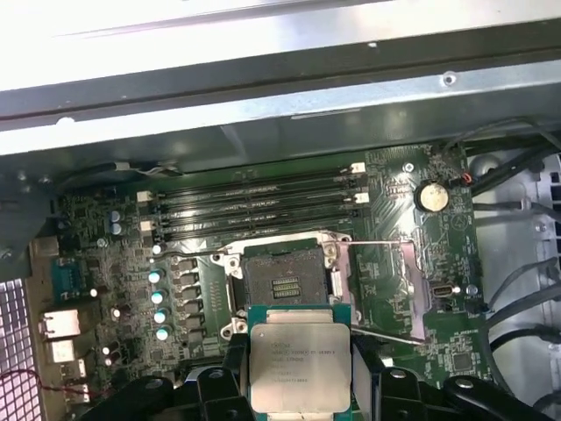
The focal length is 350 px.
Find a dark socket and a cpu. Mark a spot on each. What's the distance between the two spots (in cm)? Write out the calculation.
Dark socket: pixel (285, 281), depth: about 25.2 cm
Cpu: pixel (298, 363), depth: about 14.8 cm
Offset in the image plane: about 1.6 cm
Depth offset = 25.2 - 14.8 = 10.4 cm
Total distance = sqrt(offset in the image plane^2 + depth offset^2) = sqrt(1.6^2 + 10.4^2) = 10.5 cm
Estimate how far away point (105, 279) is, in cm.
25.6
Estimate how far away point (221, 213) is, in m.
0.253
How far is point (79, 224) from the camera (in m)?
0.256
